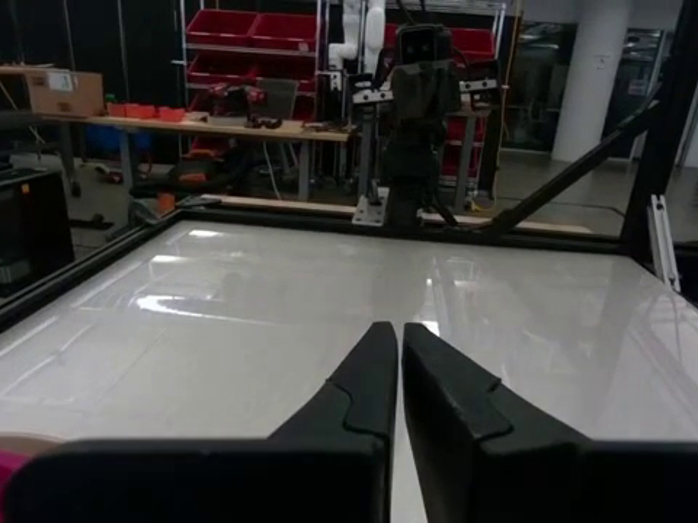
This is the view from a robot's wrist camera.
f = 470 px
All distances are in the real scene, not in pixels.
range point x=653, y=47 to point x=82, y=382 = 5411 mm
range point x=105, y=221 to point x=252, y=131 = 1290 mm
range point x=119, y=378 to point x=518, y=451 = 393 mm
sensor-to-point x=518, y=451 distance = 54 mm
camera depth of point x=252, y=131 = 2751 mm
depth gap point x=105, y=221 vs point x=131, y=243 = 2588 mm
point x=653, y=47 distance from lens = 4300 mm
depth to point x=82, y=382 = 374 mm
